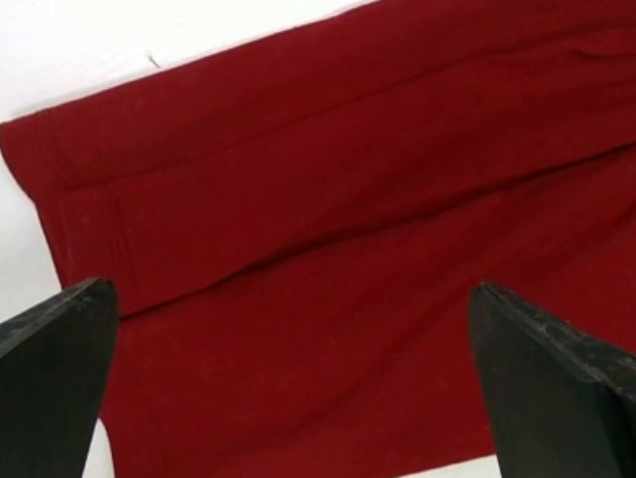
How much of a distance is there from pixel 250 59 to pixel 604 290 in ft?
0.59

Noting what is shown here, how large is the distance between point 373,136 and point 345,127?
1.2cm

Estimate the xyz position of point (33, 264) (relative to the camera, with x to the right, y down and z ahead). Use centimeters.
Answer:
(-13.2, 1.2, 29.2)

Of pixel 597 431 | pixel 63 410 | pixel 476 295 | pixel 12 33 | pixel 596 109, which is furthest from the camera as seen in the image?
pixel 12 33

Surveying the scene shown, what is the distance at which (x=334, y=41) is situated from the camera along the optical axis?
0.844ft

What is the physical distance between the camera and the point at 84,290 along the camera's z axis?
0.13m

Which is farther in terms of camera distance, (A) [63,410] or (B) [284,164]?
(B) [284,164]

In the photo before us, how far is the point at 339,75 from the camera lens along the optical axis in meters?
0.26

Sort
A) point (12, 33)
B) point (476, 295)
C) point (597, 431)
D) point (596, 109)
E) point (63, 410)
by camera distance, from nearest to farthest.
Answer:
point (597, 431) → point (63, 410) → point (476, 295) → point (596, 109) → point (12, 33)

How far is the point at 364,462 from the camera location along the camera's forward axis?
292 mm

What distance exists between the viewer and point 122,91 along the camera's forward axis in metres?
0.27

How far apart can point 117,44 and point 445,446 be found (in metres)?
0.23

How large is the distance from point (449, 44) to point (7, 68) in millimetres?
191

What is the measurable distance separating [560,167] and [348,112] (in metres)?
0.09

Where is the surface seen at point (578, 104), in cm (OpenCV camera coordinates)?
(10.4, -5.4, 25.1)

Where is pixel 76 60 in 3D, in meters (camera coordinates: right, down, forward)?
(-0.105, -0.077, 0.271)

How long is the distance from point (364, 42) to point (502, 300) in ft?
0.53

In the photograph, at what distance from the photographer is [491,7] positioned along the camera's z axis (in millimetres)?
249

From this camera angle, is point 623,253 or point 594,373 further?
point 623,253

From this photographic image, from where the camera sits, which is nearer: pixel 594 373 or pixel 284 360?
pixel 594 373

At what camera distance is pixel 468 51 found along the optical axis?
254mm

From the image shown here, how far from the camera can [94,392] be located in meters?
0.14

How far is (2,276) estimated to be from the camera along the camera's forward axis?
0.29 meters
